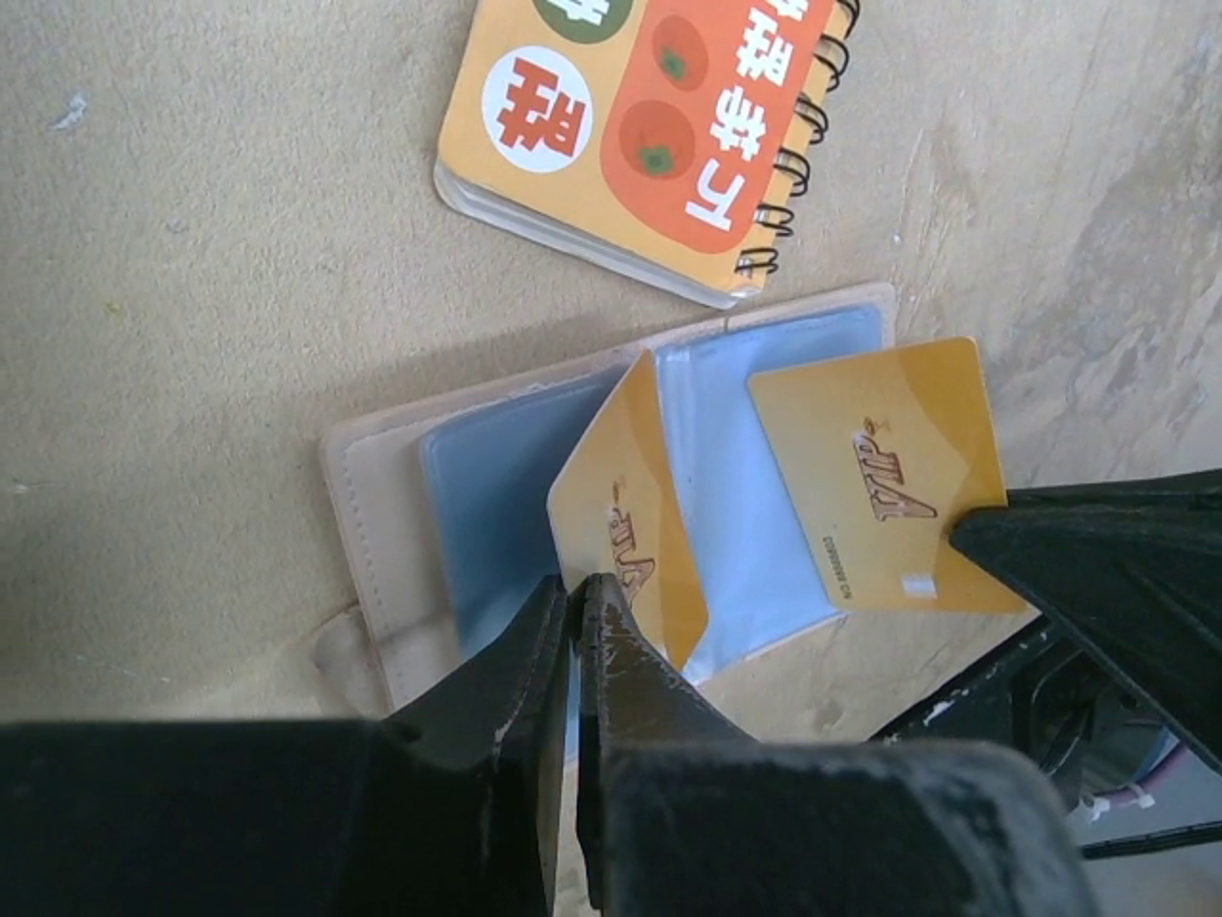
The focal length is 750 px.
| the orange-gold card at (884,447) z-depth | 0.18 meters |
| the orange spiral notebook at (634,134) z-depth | 0.15 meters |
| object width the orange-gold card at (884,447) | 0.05 meters |
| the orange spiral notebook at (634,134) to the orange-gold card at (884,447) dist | 0.10 meters |
